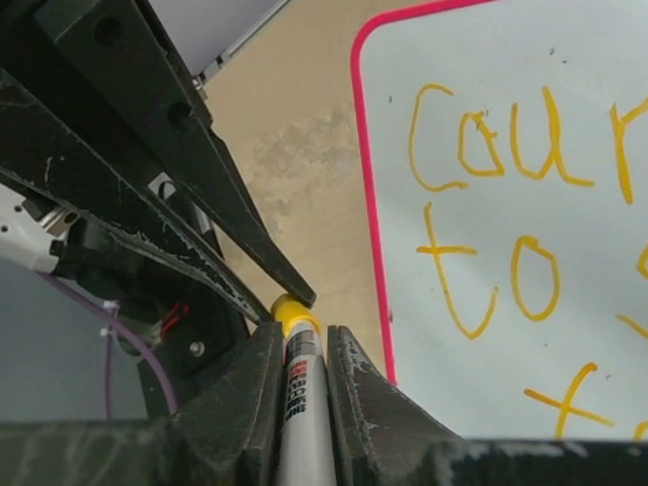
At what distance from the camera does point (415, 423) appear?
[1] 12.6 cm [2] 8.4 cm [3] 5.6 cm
2

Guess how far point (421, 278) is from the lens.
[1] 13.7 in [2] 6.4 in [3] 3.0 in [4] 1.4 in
1

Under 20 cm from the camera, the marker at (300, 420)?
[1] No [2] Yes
2

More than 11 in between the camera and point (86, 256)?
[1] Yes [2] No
1

